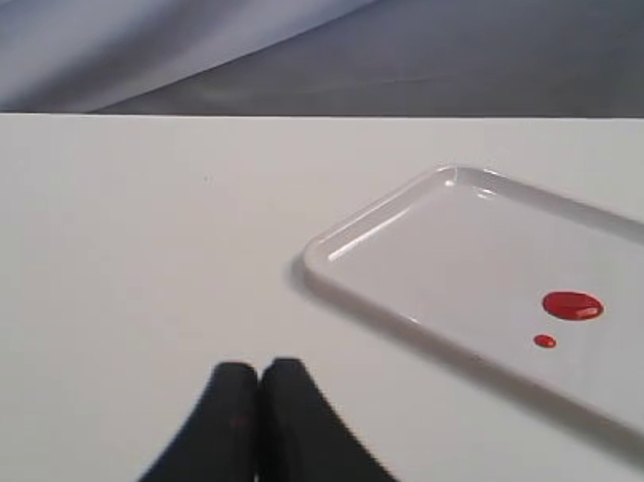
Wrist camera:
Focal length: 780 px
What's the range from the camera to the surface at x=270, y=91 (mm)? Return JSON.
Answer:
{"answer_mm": 1198}
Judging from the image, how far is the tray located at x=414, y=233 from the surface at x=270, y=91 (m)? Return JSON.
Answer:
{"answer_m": 0.716}
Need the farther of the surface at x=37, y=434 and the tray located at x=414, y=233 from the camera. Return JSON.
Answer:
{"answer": "tray located at x=414, y=233"}
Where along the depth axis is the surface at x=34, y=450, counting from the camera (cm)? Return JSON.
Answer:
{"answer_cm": 35.4}
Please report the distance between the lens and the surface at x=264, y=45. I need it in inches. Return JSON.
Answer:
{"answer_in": 45.7}
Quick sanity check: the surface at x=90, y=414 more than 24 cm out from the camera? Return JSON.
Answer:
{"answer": true}
